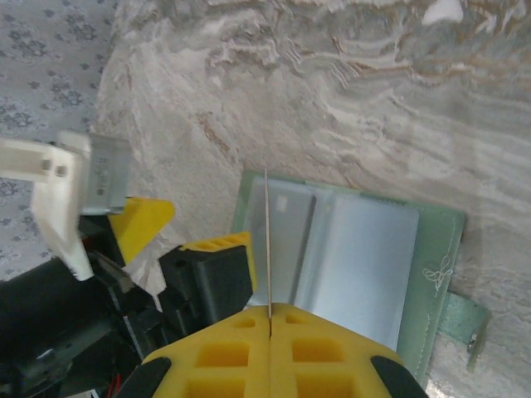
The forward offset of the holder located at [365, 248] from the gripper's fingertips along the gripper's axis is 0.095 m.
The lateral offset of the holder located at [365, 248] from the gripper fingertips is 0.059 m right.
